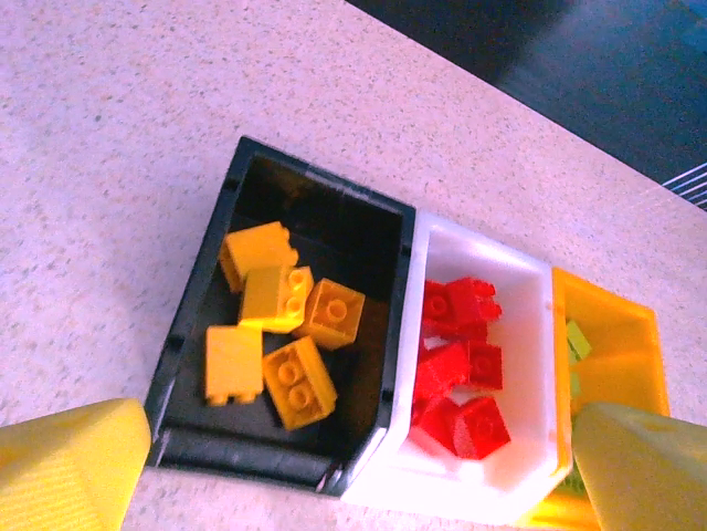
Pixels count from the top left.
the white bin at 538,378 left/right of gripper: Right
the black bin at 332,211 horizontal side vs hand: Left
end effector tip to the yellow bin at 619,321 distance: 36 cm
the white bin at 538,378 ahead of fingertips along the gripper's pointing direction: 16 cm
